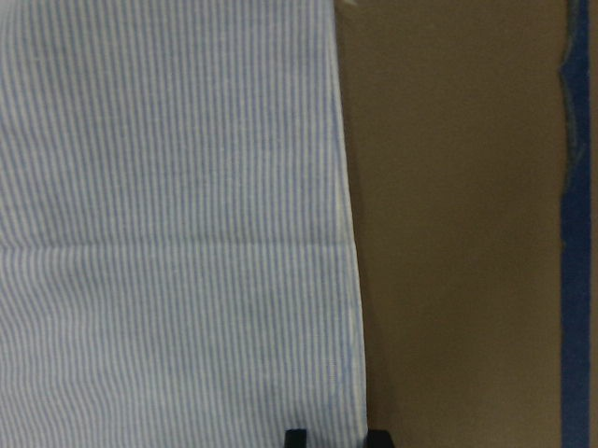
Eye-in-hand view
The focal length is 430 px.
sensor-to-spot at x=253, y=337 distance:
6 inches
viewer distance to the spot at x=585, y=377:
6 inches
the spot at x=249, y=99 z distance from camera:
5 inches
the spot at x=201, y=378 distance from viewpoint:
6 inches
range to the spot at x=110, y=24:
5 inches
